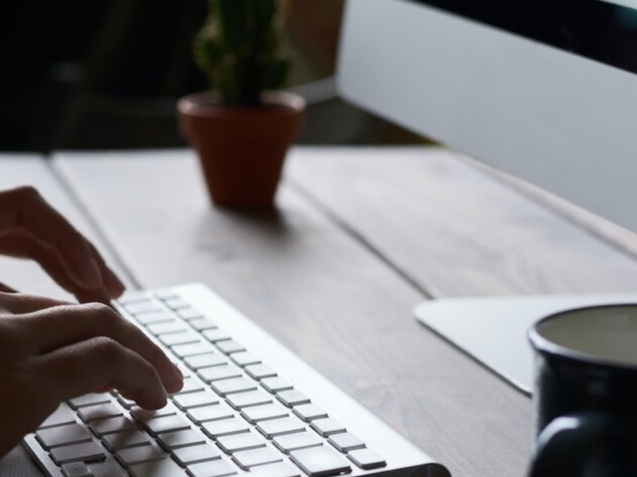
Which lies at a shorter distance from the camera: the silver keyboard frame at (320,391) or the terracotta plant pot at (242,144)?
silver keyboard frame
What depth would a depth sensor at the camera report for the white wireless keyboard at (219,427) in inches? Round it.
27
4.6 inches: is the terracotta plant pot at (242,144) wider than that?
No
